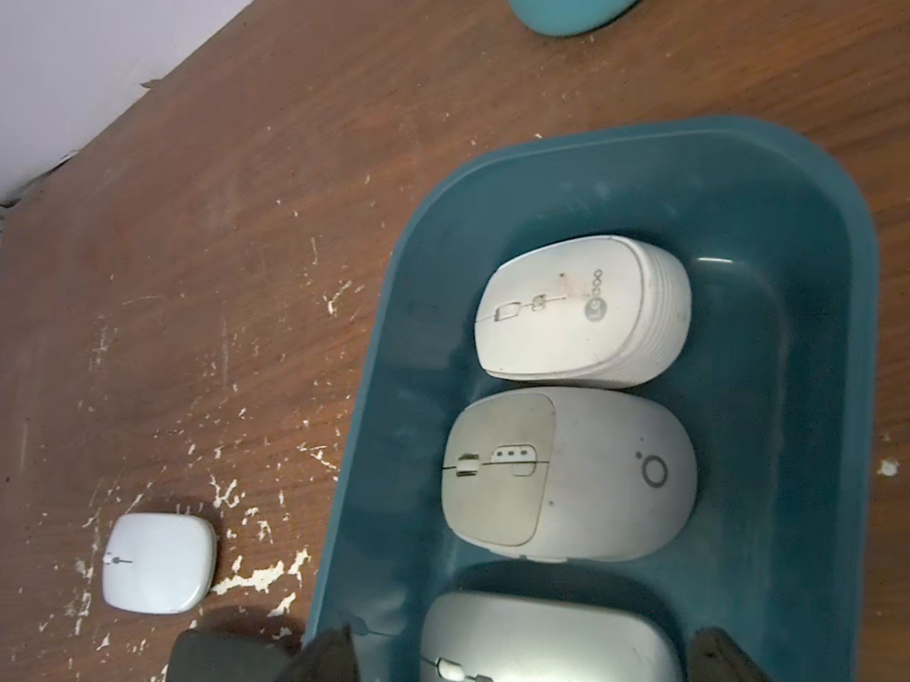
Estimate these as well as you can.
The smooth white mouse at (569, 467) is at a depth of 0.17 meters.
At its longest, the smooth white mouse at (569, 467) measures roughly 0.10 meters.
